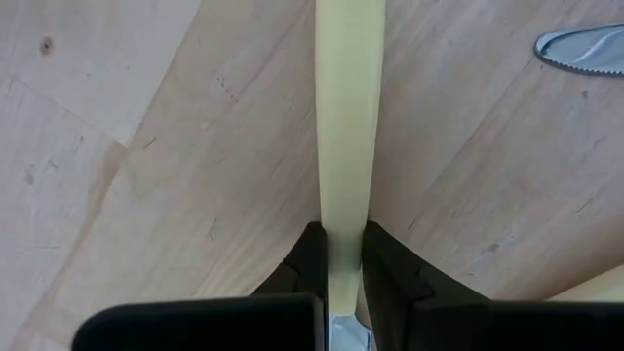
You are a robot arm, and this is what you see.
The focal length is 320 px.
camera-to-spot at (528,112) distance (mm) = 89
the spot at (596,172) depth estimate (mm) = 92
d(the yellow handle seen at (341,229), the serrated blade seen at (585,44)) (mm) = 83
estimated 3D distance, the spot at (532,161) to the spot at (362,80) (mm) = 57
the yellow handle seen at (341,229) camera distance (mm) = 95
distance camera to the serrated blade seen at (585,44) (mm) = 83
